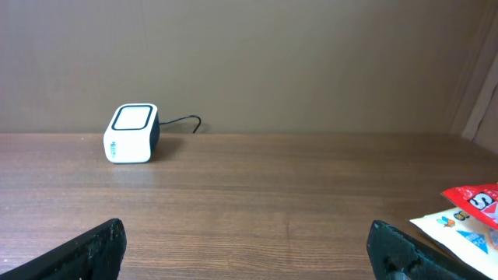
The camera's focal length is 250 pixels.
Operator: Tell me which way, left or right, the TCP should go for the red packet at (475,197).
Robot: Right
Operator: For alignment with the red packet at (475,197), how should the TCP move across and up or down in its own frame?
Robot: Right 25.8 cm; down 10.7 cm
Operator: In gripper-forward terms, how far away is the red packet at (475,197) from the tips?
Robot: Approximately 16.0 cm
